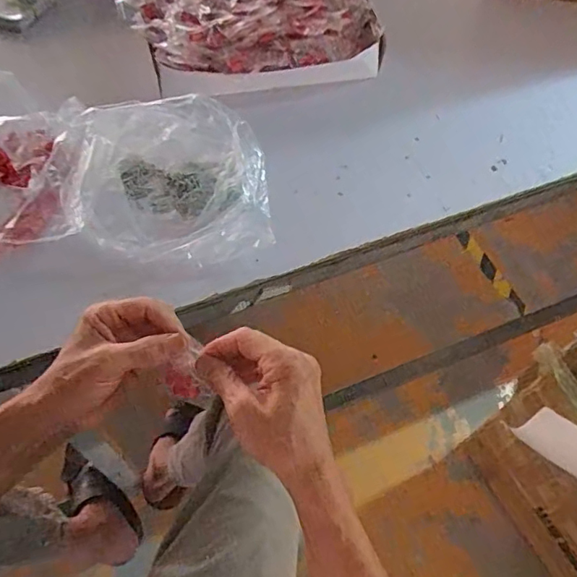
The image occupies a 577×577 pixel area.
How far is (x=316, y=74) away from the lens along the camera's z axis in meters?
0.790

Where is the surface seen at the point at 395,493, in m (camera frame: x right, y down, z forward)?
(0.260, 0.496, 1.248)

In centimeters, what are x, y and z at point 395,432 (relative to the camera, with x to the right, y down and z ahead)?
(27.1, 36.6, 130.9)

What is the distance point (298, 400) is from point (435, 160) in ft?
1.600

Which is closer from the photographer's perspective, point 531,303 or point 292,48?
point 292,48

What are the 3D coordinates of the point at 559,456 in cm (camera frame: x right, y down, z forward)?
(39.7, 24.6, 75.5)

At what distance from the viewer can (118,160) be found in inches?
27.09

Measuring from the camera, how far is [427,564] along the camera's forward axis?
1.189 meters

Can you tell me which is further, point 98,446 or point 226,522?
point 98,446

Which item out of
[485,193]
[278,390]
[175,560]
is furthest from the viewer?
[485,193]

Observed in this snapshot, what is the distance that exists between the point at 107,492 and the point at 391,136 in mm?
847

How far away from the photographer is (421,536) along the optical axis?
120.6 centimetres

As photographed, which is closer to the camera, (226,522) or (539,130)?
(226,522)

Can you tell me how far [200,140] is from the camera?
27.32 inches

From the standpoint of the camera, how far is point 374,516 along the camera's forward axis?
1.241m

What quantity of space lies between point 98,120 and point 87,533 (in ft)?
2.324

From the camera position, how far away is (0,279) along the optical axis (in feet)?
1.954

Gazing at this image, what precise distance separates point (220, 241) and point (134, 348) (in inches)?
9.05

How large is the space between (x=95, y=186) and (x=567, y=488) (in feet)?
3.130

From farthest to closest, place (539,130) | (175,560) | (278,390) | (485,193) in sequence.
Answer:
(539,130), (485,193), (175,560), (278,390)

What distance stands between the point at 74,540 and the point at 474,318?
1167mm

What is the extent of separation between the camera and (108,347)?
1.300ft

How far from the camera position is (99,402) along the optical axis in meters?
0.401
